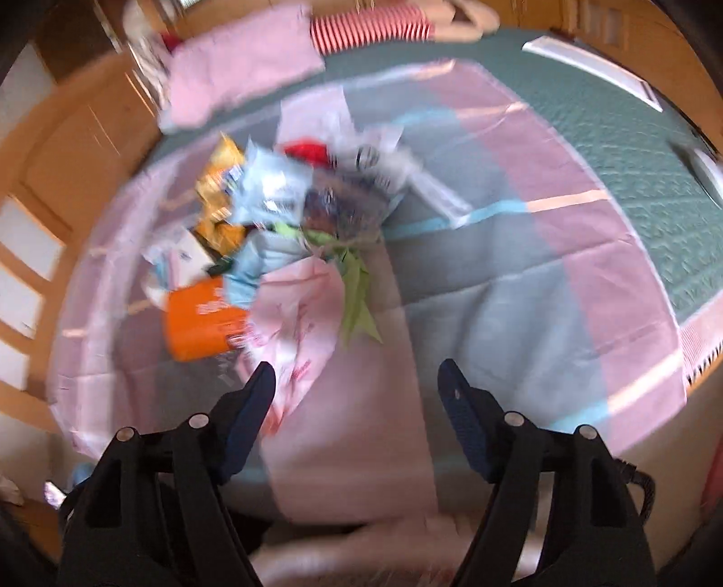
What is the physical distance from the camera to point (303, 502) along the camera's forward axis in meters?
0.170

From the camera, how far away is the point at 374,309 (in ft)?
0.747

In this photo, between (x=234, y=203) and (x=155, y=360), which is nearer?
(x=234, y=203)

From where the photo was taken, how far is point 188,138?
591 millimetres

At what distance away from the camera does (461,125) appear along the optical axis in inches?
12.59

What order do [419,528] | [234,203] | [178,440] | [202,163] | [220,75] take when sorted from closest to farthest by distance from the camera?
[178,440]
[419,528]
[234,203]
[202,163]
[220,75]

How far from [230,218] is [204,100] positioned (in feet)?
2.401

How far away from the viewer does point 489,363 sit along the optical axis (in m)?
0.185

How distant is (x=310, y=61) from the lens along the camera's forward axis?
22.88 inches

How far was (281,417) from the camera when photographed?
196 mm

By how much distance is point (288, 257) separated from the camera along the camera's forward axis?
0.197 meters

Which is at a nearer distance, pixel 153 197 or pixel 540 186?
pixel 540 186

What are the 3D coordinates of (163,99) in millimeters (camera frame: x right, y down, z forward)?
(-756, -753, 676)

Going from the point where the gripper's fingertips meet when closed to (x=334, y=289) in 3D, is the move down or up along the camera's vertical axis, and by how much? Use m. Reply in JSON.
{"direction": "up", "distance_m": 0.039}

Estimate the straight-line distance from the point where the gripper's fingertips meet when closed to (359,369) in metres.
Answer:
0.082

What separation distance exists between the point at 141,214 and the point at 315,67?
0.595 meters

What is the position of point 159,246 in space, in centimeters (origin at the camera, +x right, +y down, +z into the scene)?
(-28.9, -6.8, 32.5)

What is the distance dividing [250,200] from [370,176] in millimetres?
109

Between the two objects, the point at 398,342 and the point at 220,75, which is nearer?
the point at 398,342

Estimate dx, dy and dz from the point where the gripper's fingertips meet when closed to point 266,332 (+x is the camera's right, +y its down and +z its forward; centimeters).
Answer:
(-5.9, -1.2, 3.8)

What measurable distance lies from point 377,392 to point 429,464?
0.068 metres

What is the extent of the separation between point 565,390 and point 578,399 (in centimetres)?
1.6

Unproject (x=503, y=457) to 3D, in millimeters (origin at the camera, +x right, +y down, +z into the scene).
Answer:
(40, 45, 59)

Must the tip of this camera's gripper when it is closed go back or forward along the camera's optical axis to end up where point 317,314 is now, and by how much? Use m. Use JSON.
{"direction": "forward", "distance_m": 0.032}

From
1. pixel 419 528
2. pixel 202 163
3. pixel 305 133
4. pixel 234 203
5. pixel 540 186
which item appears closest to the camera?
pixel 419 528

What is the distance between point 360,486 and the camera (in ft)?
0.549

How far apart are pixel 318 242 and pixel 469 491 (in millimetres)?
217
